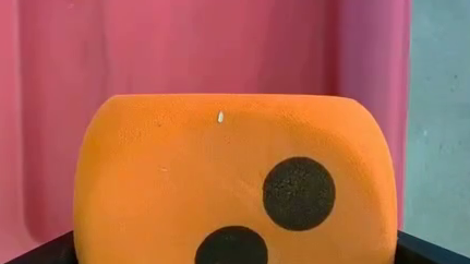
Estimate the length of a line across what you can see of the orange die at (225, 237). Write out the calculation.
Real size ≈ 7.5 cm
Edge pixels: (75, 237), (396, 237)
Size in pixels = 396 − 75 = 321 px
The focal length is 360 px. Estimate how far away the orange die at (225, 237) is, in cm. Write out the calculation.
Depth = focal length × real size ÷ size in pixels = 360 × 7.5 ÷ 321 = 8.4 cm
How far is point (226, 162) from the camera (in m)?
0.077
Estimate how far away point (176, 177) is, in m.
0.078
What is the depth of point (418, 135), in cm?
104.0
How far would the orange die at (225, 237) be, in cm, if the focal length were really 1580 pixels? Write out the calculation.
Depth = focal length × real size ÷ size in pixels = 1580 × 7.5 ÷ 321 = 36.9 cm
